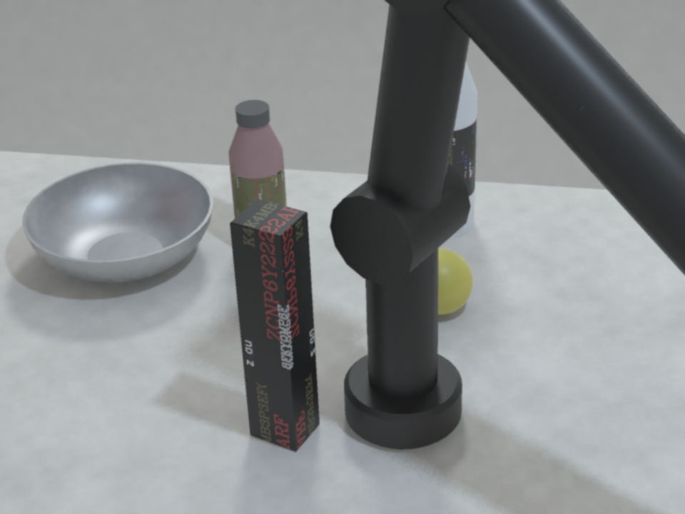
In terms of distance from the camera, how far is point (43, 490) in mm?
983

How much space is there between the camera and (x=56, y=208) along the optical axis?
4.130 ft

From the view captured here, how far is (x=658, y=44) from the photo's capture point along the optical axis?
2.992 m

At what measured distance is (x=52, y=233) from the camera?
124.2cm

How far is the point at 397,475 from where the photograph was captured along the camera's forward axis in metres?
0.984

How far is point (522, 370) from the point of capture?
1.082 metres

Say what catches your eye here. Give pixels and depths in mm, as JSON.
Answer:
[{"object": "bowl", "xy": [119, 220], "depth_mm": 1281}]

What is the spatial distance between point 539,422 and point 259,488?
8.79 inches

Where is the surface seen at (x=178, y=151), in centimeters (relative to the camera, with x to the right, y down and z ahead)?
(-32.7, -21.0, 265.4)

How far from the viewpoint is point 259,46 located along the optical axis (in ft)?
10.029

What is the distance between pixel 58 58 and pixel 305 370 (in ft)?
7.259

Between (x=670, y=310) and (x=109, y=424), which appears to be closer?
(x=109, y=424)

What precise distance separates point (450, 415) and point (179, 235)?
371 millimetres

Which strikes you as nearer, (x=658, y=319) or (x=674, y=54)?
(x=658, y=319)

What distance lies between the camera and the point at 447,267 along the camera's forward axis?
43.93 inches

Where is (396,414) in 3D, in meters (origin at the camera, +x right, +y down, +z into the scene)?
(0.040, 0.117, 0.988)

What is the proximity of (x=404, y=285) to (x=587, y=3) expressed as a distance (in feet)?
7.901

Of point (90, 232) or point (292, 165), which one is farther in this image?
point (292, 165)
